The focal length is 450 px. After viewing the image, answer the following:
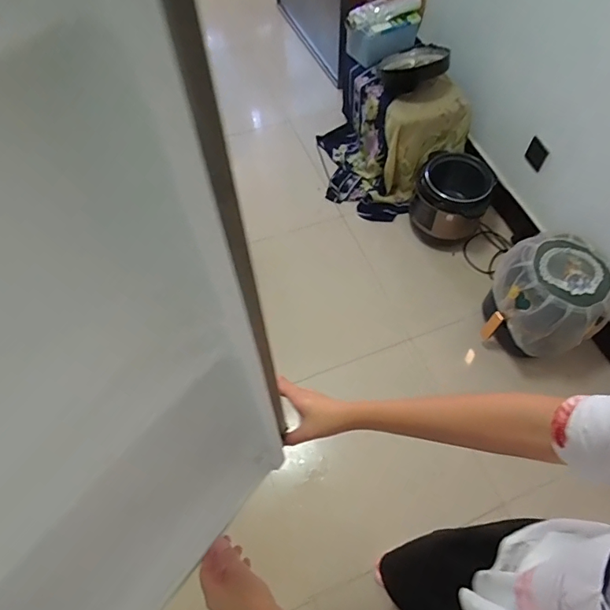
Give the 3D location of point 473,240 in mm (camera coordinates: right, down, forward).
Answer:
(646, -241, 1679)

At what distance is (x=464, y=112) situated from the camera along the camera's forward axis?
5.234 ft

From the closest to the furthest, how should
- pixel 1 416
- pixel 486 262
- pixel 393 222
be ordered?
pixel 1 416
pixel 486 262
pixel 393 222

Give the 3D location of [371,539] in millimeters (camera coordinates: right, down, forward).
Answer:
(195, 670, 1214)

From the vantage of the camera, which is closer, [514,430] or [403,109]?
[514,430]

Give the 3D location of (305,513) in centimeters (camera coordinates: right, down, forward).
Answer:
(0.7, 60.8, 126.3)

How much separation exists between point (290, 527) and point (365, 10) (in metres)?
1.644

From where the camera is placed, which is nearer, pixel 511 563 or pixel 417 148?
pixel 511 563

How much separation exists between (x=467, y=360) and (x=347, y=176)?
87.6 cm

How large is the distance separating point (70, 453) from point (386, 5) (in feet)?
5.523

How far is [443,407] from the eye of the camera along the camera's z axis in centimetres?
45.3

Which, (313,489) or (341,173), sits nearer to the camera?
(313,489)

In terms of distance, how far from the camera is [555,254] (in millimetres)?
1248

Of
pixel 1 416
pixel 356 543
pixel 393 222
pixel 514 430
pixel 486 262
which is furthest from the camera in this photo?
pixel 393 222

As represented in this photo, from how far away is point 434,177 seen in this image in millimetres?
1513

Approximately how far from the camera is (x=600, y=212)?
150.1 cm

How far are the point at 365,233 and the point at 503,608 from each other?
1.458 meters

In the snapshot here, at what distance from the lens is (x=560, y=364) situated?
1.442m

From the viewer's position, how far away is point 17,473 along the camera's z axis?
1.624 ft

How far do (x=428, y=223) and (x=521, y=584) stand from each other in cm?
136.6

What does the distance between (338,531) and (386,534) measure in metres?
0.138

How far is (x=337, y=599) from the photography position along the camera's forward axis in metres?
1.157

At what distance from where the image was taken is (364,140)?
1834 millimetres
